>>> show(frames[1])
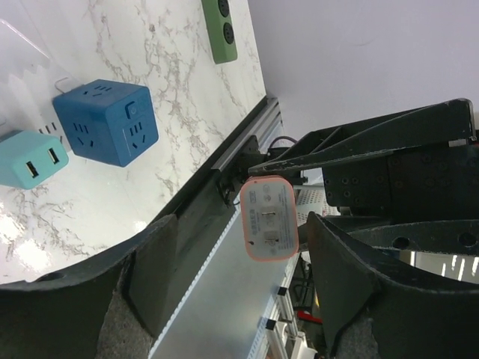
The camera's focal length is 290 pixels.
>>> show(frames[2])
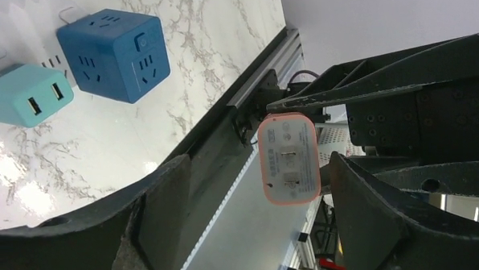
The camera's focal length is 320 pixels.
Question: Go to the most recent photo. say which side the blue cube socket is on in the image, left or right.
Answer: left

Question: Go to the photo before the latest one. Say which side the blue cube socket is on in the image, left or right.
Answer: left

